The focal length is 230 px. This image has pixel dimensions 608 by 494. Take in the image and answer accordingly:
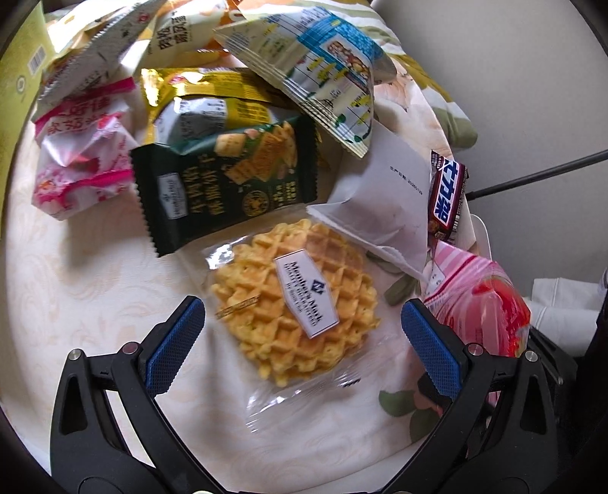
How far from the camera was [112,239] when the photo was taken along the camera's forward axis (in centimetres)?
10.3

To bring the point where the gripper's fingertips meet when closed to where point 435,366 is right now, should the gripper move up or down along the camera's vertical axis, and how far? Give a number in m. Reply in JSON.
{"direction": "down", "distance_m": 0.018}

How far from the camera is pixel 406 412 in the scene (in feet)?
0.43

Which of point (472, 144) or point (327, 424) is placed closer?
point (327, 424)

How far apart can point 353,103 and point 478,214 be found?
2.206 ft

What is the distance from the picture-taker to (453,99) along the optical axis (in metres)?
0.56

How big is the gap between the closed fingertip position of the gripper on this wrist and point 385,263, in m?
0.06

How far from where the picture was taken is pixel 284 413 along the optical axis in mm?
111

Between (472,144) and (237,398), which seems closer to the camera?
(237,398)

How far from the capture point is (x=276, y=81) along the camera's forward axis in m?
0.10

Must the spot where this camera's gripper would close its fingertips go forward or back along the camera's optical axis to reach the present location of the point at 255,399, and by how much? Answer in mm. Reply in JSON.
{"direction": "back", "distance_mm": 22}

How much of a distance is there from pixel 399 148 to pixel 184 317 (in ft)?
0.49

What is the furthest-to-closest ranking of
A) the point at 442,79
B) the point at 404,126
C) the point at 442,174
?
the point at 442,79, the point at 404,126, the point at 442,174

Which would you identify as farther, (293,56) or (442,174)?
(442,174)

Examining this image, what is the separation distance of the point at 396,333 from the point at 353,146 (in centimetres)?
12.5

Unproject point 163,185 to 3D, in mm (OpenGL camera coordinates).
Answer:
(-59, 20, -85)

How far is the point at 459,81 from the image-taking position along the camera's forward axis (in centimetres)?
51.1

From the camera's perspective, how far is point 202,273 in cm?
11.6

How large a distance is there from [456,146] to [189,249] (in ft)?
1.80

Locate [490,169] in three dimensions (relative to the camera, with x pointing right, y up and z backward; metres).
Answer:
(0.534, 0.180, -0.494)

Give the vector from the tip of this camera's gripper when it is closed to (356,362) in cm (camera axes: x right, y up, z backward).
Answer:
(3.4, -4.8, 0.1)

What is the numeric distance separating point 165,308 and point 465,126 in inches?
23.53

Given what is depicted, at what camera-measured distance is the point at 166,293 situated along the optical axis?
10.8cm

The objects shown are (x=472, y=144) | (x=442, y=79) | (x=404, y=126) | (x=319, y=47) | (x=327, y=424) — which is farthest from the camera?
(x=442, y=79)

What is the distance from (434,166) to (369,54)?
9.5 cm

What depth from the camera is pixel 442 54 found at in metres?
0.53

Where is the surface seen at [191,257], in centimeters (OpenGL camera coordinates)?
(-6.0, -1.4, -11.5)
